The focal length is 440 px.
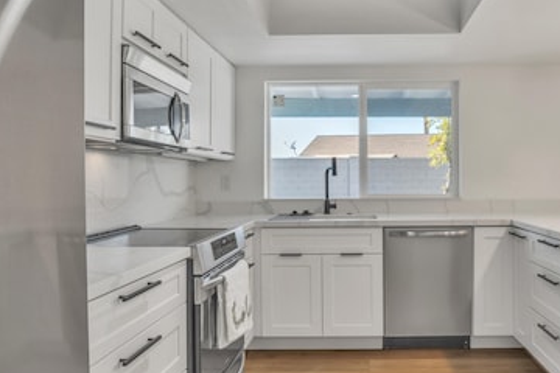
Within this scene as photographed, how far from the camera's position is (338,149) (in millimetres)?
3610

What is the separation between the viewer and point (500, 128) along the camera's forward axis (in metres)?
3.27

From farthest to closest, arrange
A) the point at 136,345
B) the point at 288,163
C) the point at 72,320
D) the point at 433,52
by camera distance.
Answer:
the point at 288,163
the point at 433,52
the point at 136,345
the point at 72,320

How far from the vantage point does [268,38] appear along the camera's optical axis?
9.52 feet

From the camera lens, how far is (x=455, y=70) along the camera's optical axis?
10.9 ft

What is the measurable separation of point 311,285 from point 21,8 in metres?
2.39

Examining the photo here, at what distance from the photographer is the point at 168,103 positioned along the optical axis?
2.34 m

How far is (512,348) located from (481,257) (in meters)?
0.67

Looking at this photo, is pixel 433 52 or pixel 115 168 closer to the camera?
pixel 115 168

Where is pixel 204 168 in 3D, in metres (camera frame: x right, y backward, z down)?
(-0.57, -3.68, -0.15)

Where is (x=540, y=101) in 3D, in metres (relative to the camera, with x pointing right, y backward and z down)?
(2.10, -3.21, -0.69)

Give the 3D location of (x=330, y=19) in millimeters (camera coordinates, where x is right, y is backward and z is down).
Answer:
(346, -2850, -1102)

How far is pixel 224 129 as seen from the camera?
336cm

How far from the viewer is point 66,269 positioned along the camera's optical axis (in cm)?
99

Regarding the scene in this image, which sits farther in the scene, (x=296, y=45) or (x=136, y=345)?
(x=296, y=45)

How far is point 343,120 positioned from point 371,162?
42 centimetres

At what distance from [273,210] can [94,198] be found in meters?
1.53

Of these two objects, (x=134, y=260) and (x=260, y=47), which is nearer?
(x=134, y=260)

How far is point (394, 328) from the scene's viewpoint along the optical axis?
2.87 metres

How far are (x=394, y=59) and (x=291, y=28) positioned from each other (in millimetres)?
880

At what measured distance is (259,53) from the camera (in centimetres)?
325

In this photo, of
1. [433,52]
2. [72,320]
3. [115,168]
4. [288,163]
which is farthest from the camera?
[288,163]

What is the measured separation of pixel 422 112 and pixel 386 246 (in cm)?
127
